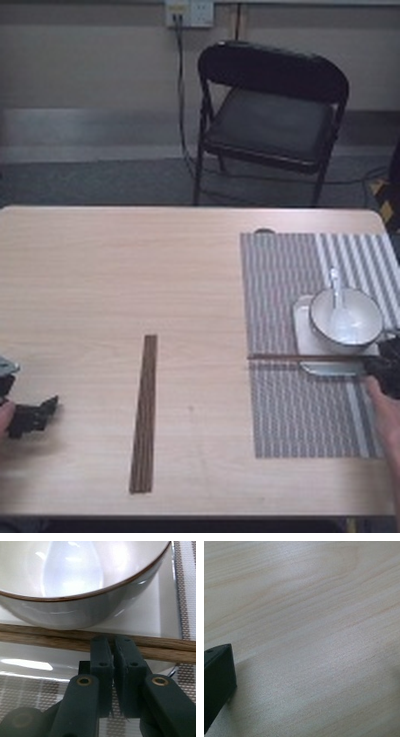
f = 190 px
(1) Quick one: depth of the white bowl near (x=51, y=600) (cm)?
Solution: 7.4 centimetres
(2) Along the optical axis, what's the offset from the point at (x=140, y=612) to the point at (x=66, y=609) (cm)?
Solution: -6.6 centimetres
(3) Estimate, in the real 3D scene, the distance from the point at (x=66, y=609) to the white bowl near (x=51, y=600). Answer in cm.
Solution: 0.9 centimetres
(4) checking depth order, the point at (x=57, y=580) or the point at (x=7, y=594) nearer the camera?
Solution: the point at (x=7, y=594)
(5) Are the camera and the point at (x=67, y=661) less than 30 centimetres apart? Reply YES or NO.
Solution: YES
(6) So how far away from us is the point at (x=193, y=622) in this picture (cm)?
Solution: 14.7 centimetres
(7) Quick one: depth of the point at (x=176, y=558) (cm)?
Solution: 17.3 centimetres
